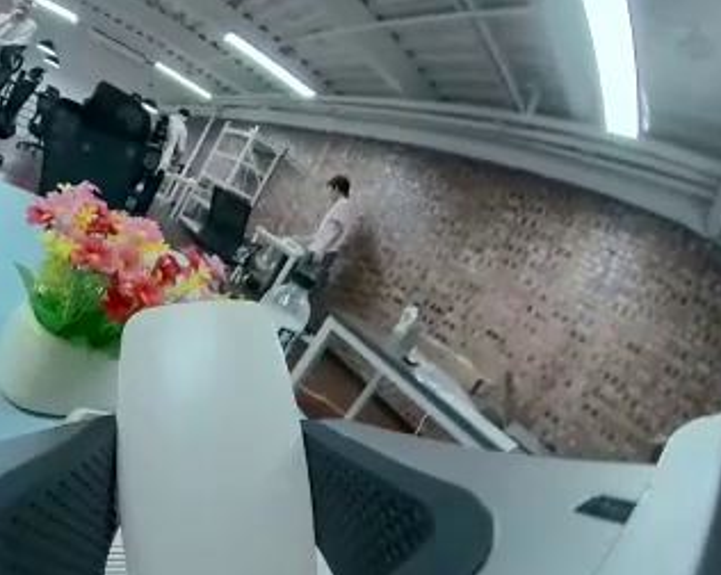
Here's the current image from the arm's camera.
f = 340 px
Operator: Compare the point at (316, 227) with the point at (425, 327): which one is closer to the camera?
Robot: the point at (425, 327)
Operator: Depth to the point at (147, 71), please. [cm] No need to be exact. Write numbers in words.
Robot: three hundred eighty-five centimetres
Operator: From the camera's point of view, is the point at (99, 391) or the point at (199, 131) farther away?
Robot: the point at (199, 131)
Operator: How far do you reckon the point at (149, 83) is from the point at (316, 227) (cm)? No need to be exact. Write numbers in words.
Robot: three hundred forty-five centimetres
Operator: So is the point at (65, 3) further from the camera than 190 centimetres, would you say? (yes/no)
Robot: yes
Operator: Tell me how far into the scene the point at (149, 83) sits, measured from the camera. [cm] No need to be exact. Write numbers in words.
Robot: three hundred ninety-six centimetres
